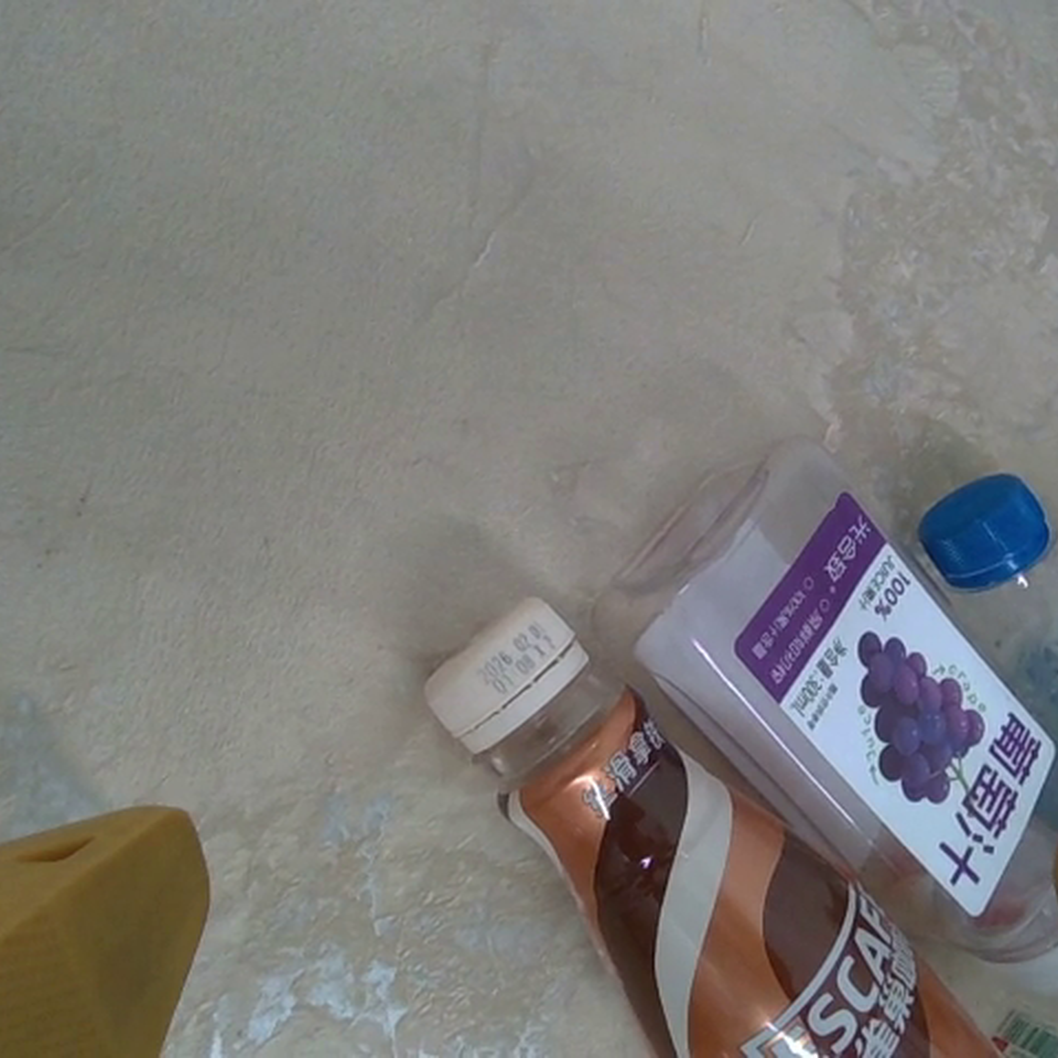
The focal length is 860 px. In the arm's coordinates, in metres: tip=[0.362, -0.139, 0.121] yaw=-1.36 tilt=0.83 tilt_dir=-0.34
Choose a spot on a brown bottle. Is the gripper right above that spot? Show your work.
Brown bottle: pixel (743, 948)
Going straight down, the gripper lands at: (377, 780)
Error right in the image: about 0.057 m
Error up in the image: about -0.029 m
Image right, in the arm's axes = (cos(yaw), sin(yaw)) = (cos(-1.36), sin(-1.36)) = (0.209, -0.978)
Image up, in the arm's axes = (-sin(yaw), cos(yaw)) = (0.978, 0.209)
Move = error right * image right + error up * image up = 0.057 * (0.209, -0.978) + (-0.029) * (0.978, 0.209) = (-0.016, -0.062) m
Target = tip + move = (0.362, -0.139) + (-0.016, -0.062) = (0.346, -0.201) m
Length of the move = sqrt((-0.016)^2 + (-0.062)^2) = 0.064 m
Lined up (within 0.02 m)? 0.064 >= 0.02, so no
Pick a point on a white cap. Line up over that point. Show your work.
White cap: pixel (499, 682)
Going straight down, the gripper lands at: (377, 780)
Error right in the image: about 0.013 m
Error up in the image: about 0.020 m
Image right, in the arm's axes = (cos(yaw), sin(yaw)) = (cos(-1.36), sin(-1.36)) = (0.209, -0.978)
Image up, in the arm's axes = (-sin(yaw), cos(yaw)) = (0.978, 0.209)
Move = error right * image right + error up * image up = 0.013 * (0.209, -0.978) + 0.020 * (0.978, 0.209) = (0.022, -0.009) m
Target = tip + move = (0.362, -0.139) + (0.022, -0.009) = (0.384, -0.148) m
Length of the move = sqrt(0.022^2 + (-0.009)^2) = 0.024 m
Lined up before the move (within 0.02 m)? 0.024 >= 0.02, so no
